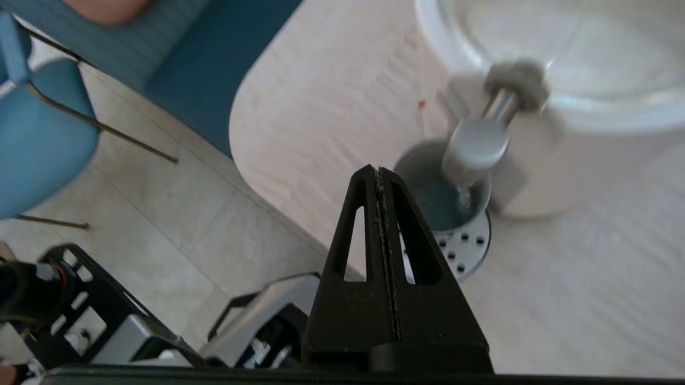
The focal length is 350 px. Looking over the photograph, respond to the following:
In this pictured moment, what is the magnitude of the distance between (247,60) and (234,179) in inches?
26.36

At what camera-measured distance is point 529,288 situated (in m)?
0.357

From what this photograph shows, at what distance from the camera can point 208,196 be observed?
58.95 inches

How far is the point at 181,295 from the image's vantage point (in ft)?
4.606

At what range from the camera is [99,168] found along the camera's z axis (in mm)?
1774

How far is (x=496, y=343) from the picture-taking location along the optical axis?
35.3 cm

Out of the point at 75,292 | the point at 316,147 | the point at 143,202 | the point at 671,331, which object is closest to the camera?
the point at 671,331

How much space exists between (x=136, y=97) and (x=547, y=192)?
2.073 metres

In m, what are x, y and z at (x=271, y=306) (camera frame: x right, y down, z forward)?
(-0.201, 0.324, 0.987)

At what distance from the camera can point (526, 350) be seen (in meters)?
0.344

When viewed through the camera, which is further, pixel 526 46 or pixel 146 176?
pixel 146 176

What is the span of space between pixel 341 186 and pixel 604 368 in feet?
1.086

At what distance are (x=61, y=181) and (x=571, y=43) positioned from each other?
1537mm

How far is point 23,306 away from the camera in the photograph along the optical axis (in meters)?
0.533

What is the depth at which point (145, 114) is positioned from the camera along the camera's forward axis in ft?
5.858

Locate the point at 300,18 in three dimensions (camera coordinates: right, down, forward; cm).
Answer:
(-6.4, -27.5, 54.3)

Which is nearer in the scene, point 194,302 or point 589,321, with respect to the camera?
point 589,321
